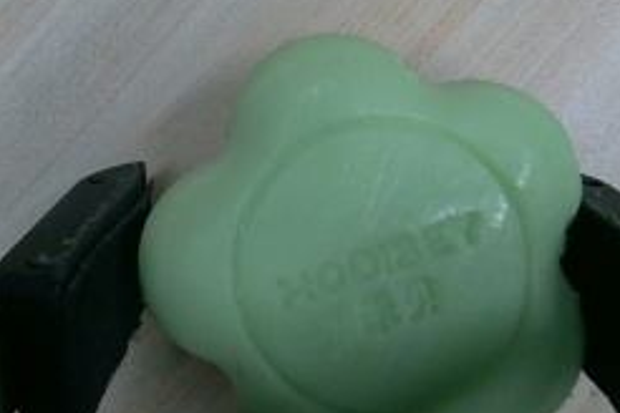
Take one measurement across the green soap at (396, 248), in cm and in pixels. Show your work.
Physical size ≈ 5.2 cm
Opposite edges: (141, 253), (560, 246)
Apparent size = sqrt((560 - 141)^2 + (253 - 246)^2) = 419 px
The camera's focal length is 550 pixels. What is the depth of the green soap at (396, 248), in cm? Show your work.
Depth = focal length * physical size / apparent size = 550 * 5.2 / 419 = 6.8 cm
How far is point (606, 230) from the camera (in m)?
0.074
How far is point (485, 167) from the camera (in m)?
0.064
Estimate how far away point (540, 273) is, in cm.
6.7
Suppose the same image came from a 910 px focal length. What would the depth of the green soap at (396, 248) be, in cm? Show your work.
Depth = focal length * physical size / apparent size = 910 * 5.2 / 419 = 11.3 cm
